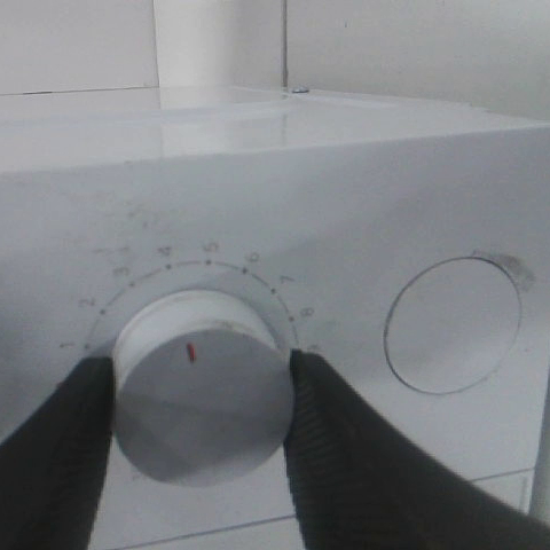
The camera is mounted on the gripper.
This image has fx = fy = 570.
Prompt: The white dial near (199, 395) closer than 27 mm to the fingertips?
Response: Yes

